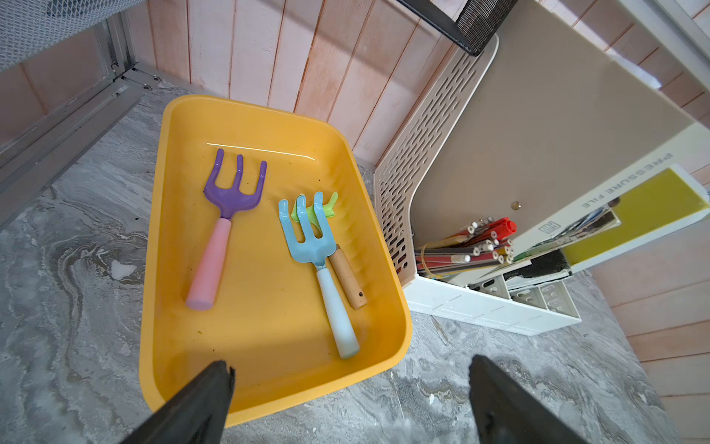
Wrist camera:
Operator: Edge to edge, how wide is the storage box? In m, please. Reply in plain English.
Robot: Width-wise, the storage box comes in at 0.244 metres.
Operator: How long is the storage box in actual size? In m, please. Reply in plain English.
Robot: End to end, the storage box spans about 0.349 metres.
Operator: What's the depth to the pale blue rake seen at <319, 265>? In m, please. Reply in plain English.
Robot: Looking through the camera, the pale blue rake seen at <319, 265> is about 0.328 metres away.
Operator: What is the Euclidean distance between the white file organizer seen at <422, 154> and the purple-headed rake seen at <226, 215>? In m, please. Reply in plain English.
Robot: The direct distance between the white file organizer and the purple-headed rake seen at <226, 215> works out to 0.276 metres.
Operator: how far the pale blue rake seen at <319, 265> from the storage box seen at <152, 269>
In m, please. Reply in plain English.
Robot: The pale blue rake seen at <319, 265> and the storage box are 0.175 metres apart.
